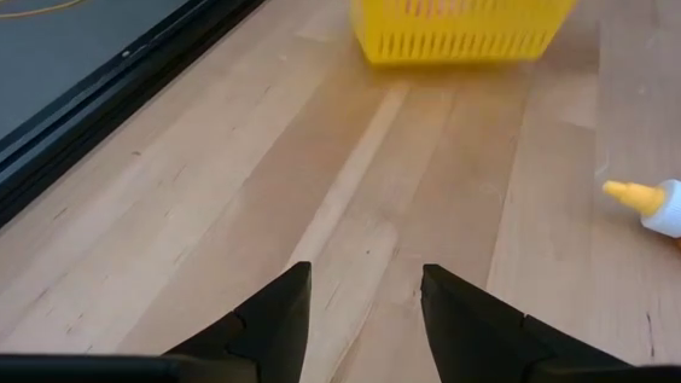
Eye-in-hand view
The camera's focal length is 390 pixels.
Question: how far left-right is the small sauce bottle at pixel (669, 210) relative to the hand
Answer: Roughly 15.8 cm to the right for the small sauce bottle at pixel (669, 210).

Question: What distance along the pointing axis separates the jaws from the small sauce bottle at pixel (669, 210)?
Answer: About 8.4 cm, forward only.

